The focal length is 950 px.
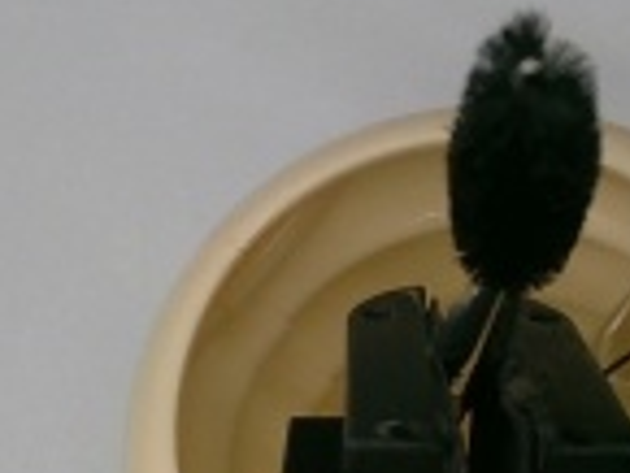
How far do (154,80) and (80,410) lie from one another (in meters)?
0.101

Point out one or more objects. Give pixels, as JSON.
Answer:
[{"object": "small black bottle-type brush", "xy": [523, 180]}]

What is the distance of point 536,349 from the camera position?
9.3 centimetres

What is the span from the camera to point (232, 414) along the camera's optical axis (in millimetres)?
149

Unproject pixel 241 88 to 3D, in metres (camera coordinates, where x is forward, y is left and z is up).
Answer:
(0.275, 0.021, 0.042)

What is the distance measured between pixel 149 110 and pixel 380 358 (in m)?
0.203

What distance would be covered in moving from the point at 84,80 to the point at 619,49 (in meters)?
0.157

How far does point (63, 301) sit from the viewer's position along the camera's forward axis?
10.21 inches

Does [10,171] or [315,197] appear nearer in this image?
[315,197]

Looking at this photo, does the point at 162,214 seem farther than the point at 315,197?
Yes

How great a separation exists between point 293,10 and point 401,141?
0.495 feet

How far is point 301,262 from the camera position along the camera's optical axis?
6.08 inches

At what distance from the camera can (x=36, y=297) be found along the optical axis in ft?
0.862

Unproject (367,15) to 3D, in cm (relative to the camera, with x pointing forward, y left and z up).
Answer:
(27.4, -1.5, 6.3)

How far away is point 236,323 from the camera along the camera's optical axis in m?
0.146

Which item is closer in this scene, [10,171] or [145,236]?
[145,236]

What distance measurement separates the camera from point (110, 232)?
26.5cm

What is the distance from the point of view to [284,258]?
0.489 ft
